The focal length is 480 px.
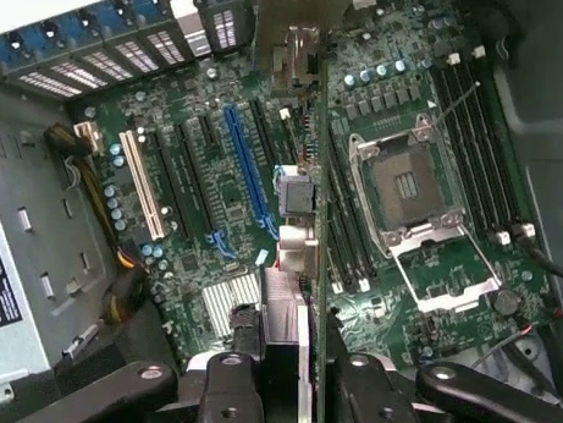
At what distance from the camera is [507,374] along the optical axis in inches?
16.75

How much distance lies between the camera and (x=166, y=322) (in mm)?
385

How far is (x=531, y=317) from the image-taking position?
0.40 meters

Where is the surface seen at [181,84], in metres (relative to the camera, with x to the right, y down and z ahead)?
(-0.079, -0.099, 0.370)

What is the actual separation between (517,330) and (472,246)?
0.08 meters

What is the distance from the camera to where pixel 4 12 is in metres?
0.22

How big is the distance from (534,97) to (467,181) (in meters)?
0.08

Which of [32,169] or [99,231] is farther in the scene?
[99,231]

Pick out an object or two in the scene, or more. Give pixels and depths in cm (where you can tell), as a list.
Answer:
- gpu [318, 190]
- CPU socket [407, 185]: 38.7 cm
- motherboard [199, 252]: 38.2 cm

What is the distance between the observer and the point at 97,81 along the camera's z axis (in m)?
0.34

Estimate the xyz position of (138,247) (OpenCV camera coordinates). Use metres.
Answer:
(-0.112, 0.028, 0.375)

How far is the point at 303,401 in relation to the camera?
11.8cm

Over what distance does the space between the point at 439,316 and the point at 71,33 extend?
1.104 feet

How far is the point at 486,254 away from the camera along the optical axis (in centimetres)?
39.7

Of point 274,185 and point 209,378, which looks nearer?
point 209,378

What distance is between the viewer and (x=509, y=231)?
380mm

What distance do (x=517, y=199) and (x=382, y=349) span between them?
16.0 cm
